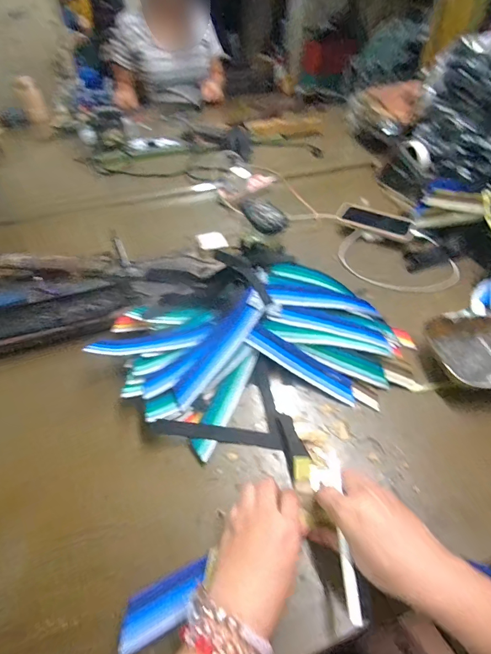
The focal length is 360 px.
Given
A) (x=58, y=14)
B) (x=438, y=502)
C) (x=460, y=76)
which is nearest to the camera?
(x=438, y=502)

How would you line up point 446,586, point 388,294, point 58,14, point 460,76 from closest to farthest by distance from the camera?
point 446,586, point 388,294, point 460,76, point 58,14

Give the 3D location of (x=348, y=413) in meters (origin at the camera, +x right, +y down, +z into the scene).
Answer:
(0.134, 0.113, 0.470)

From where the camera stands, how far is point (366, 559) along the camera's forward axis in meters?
0.298

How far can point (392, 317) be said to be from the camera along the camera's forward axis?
595 millimetres

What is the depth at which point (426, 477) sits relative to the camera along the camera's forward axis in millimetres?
413

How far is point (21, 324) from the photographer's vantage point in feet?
1.777

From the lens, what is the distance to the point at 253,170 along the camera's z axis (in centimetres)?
87.3

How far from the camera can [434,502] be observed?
395 mm

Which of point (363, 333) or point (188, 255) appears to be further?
point (188, 255)

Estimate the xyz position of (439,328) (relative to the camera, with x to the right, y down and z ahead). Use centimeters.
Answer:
(29.2, 0.3, 54.1)

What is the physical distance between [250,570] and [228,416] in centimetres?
19.5

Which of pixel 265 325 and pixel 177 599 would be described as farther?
pixel 265 325

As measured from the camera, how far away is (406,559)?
0.285 m

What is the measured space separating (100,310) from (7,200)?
0.705 metres

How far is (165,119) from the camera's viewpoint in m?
1.476

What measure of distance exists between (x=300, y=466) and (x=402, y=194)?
2.543ft

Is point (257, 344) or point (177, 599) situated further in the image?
point (257, 344)

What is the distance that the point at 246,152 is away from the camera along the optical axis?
1.102 meters

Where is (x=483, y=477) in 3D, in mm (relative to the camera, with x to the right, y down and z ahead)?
(274, 174, 416)

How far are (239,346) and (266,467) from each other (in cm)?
16.3

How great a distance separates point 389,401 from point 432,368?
104mm

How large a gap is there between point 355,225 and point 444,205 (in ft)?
0.589
